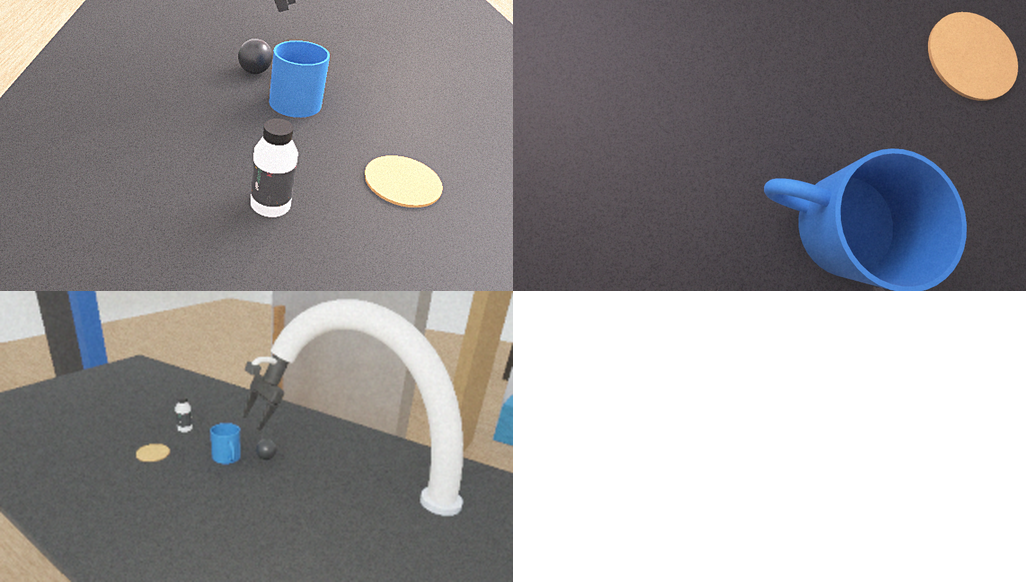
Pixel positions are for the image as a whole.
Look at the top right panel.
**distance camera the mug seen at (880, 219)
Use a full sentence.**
From the viewpoint of this photo, the mug seen at (880, 219) is 0.280 meters away.

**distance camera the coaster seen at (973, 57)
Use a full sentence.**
From the viewpoint of this photo, the coaster seen at (973, 57) is 0.338 meters away.

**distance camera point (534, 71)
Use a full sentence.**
From the viewpoint of this photo, point (534, 71) is 0.270 meters away.

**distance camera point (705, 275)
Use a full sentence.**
From the viewpoint of this photo, point (705, 275) is 0.252 meters away.

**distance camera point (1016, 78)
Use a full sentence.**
From the viewpoint of this photo, point (1016, 78) is 0.345 meters away.

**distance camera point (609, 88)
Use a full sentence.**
From the viewpoint of this photo, point (609, 88) is 0.276 meters away.

